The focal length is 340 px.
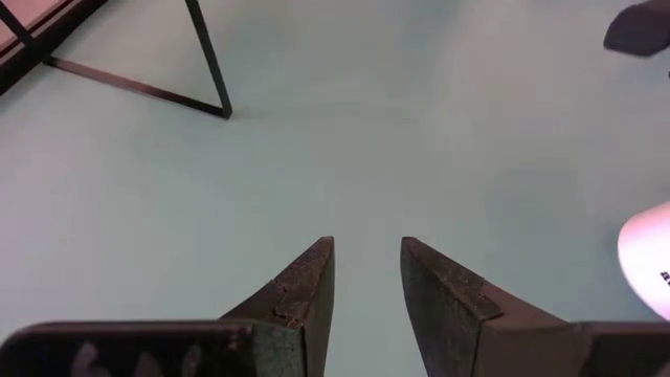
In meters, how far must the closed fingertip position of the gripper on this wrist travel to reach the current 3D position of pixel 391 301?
0.153

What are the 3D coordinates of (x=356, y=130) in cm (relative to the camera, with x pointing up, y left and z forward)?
(5.9, -1.8, 32.3)

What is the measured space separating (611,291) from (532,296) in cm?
6.8

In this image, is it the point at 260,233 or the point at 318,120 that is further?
the point at 318,120

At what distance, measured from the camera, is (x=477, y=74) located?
0.374 meters

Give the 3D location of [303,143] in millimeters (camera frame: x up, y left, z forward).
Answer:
(44, 32, 311)

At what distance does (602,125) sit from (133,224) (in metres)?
0.456

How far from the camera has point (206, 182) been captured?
0.284 metres

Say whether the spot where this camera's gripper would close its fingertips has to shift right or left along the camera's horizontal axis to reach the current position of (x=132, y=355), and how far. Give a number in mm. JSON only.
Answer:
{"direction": "left", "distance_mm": 32}

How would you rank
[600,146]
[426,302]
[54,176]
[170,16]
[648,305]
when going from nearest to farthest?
[426,302], [648,305], [54,176], [600,146], [170,16]

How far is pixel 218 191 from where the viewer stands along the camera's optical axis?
281mm

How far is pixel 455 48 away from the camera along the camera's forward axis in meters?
0.393

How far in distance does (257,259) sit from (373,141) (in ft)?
0.490

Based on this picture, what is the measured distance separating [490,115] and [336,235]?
208 mm

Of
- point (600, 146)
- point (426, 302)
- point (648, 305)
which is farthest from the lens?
point (600, 146)

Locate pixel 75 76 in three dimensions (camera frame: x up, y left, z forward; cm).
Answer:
(11.3, 25.8, 33.0)

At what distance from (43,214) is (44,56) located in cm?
18.2

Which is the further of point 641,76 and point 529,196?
point 641,76

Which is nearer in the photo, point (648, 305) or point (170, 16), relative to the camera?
point (648, 305)

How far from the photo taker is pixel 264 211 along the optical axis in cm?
27.5

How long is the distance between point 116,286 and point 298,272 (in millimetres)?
223

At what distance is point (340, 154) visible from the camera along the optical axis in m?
0.308

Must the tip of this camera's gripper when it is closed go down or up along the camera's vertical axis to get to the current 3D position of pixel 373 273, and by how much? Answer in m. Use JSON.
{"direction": "down", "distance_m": 0.043}

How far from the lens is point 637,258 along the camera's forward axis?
24.9 centimetres

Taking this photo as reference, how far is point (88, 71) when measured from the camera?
1.093 feet

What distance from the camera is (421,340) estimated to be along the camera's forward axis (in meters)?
0.088

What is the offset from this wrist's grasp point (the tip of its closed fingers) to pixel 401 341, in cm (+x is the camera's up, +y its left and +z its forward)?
(-8.5, -3.4, 12.4)
